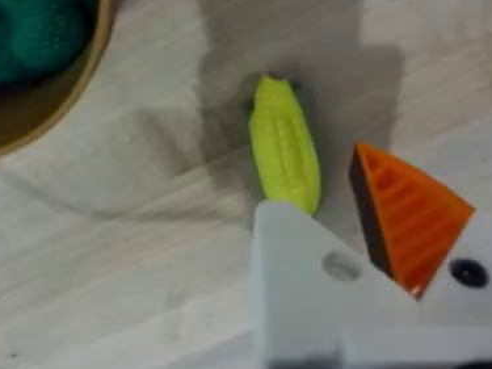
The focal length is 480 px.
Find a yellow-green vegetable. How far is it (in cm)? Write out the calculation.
Position in the image: (285, 159)
Edges: (253, 153), (313, 138)
Span in pixels = sqrt((313 - 253)^2 + (153 - 138)^2) = 62 px
Actual span ≈ 3.2 cm
Distance = focal length * actual span / span in pixels = 480 * 3.2 / 62 = 24.8 cm
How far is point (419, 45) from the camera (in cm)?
26.2
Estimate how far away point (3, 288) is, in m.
0.302
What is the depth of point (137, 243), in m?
0.297
